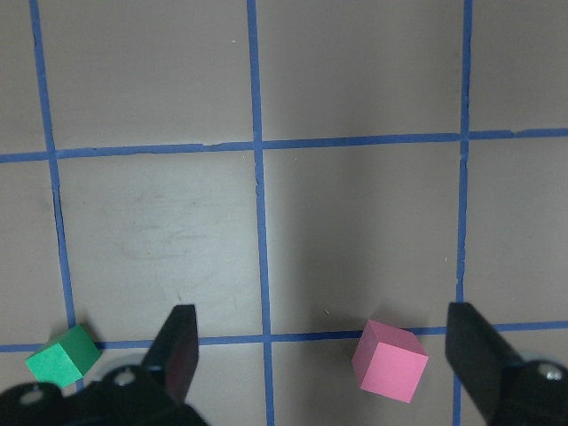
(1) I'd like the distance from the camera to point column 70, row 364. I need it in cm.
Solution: 47 centimeters
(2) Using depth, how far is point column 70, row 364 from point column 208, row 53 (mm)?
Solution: 382 millimeters
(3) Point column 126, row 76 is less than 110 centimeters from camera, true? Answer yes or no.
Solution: yes
